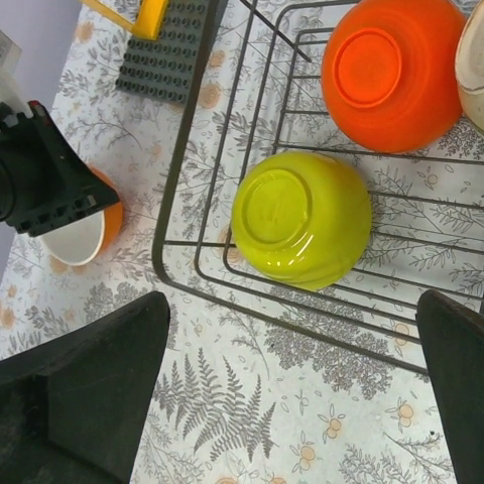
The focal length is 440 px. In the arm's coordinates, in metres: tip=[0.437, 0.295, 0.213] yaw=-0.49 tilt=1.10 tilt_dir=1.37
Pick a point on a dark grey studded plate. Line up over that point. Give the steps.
Dark grey studded plate: pixel (157, 66)
Where the gripper would land: (432, 305)
Gap right in the image ≈ -0.282 m
Gap up in the image ≈ 0.270 m
Image right, in the arm's axes = (cos(yaw), sin(yaw)) = (cos(-0.49), sin(-0.49)) = (0.882, -0.471)
Image up, in the arm's axes = (-sin(yaw), cos(yaw)) = (0.471, 0.882)
Move = gap right × image right + gap up × image up = -0.282 × (0.882, -0.471) + 0.270 × (0.471, 0.882) = (-0.122, 0.371) m
New position = tip + move = (0.437, 0.295) + (-0.122, 0.371) = (0.315, 0.666) m
Distance to move = √((-0.122)² + 0.371²) = 0.391 m
Already lined up (within 0.02 m)? 0.391 ≥ 0.02, so no
